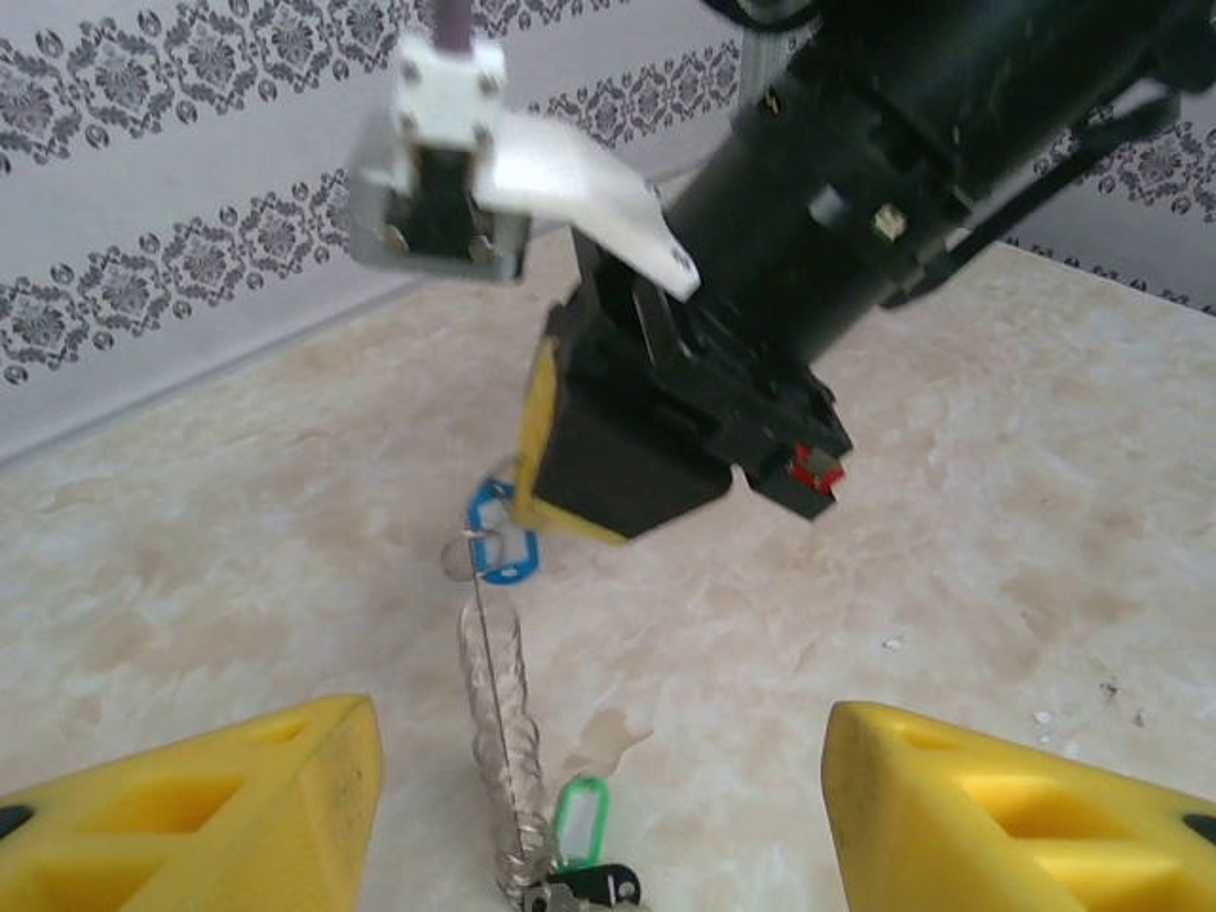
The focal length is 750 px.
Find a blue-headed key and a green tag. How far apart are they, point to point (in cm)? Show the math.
Blue-headed key: at (502, 555), depth ≈ 25.5 cm
Green tag: at (580, 819), depth ≈ 33.2 cm
Difference across the image ≈ 13.0 cm
Depth difference = 33.2 − 25.5 = 7.7 cm
Total distance = √(difference across the image² + depth difference²) = √(13.0² + 7.7²) = 15.1 cm
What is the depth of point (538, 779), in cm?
27.9
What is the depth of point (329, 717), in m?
0.084
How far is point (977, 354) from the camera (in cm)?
56.3
